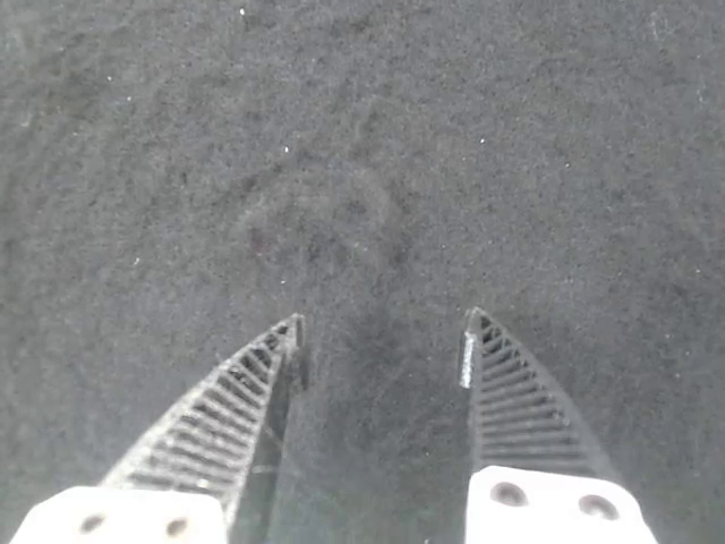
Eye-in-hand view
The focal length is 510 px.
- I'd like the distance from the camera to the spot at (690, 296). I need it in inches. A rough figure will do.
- ~6 in.
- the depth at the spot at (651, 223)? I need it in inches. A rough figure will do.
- ~6 in.
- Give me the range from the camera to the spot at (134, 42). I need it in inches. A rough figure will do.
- ~6 in.
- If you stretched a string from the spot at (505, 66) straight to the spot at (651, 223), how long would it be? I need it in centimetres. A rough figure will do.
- ~6 cm.
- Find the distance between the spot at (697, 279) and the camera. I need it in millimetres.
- ~152 mm.
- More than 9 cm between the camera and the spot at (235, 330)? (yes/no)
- Yes.
